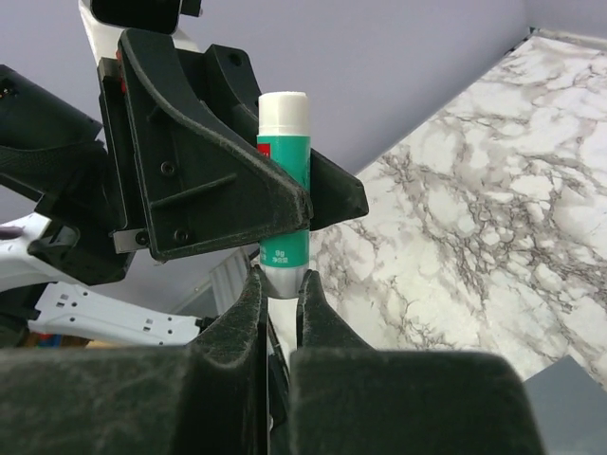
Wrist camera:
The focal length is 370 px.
Can you estimate how wide the small white cap at x=283, y=109 actually is, in centimetres?
1.7 centimetres
Can you measure the small white cap at x=283, y=109 to the green glue stick at x=283, y=139, in centimetres?
1.0 centimetres
